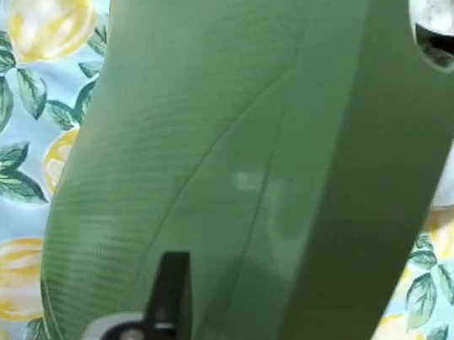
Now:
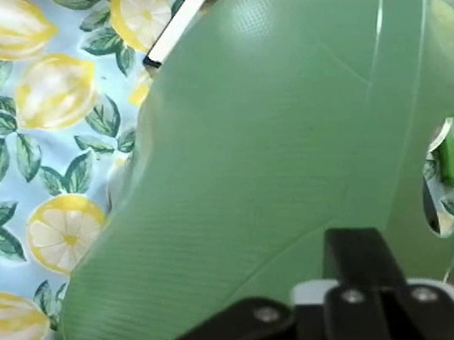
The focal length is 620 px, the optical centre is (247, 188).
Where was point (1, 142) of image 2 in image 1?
[1, 80]
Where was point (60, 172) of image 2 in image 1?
[69, 104]
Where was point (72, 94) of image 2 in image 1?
[69, 17]
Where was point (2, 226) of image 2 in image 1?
[17, 169]
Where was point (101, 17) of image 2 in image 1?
out of view
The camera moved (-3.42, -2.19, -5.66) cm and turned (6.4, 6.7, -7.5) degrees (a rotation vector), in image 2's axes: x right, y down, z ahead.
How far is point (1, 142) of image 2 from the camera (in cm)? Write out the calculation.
Same point in image 1: (1, 80)
Lens distortion: small
Corrected for the turn = (1, 80) rotated by (-6.4, -6.7, 7.5) degrees = (-70, 109)
Shift in x = -70 − 1 = -71 px
Pixels from centre = -70 − 247 = -317 px
Depth = (focal length × move right − pixels from centre × move ahead) / shift = (620 × (-3.42) − (-317) × (-5.66)) / (-71) = (-2120.4 − 1794.22) / (-71) = -3914.62 / (-71) = 55.1 cm
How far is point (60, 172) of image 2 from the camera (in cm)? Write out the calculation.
Same point in image 1: (69, 104)
Lens distortion: small
Corrected for the turn = (69, 104) rotated by (-6.4, -6.7, 7.5) degrees = (-1, 144)
Shift in x = -1 − 60 = -61 px
Pixels from centre = -1 − 247 = -248 px
Depth = (focal length × move right − pixels from centre × move ahead) / shift = (620 × (-3.42) − (-248) × (-5.66)) / (-61) = (-2120.4 − 1403.68) / (-61) = -3524.08 / (-61) = 57.8 cm
